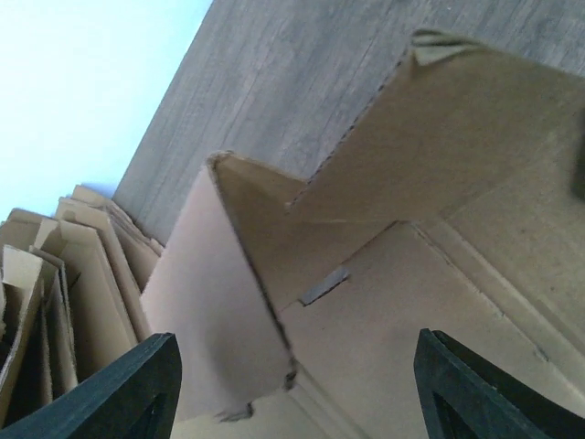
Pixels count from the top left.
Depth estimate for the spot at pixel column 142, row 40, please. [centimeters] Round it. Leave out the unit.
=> 47
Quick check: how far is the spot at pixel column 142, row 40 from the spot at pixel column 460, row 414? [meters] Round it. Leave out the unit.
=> 0.54
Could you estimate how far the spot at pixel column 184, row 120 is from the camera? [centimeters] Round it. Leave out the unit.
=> 44
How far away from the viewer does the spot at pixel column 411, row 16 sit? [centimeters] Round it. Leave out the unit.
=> 28
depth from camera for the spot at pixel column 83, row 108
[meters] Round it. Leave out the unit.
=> 0.46
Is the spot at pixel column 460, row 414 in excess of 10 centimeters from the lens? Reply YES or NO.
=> NO
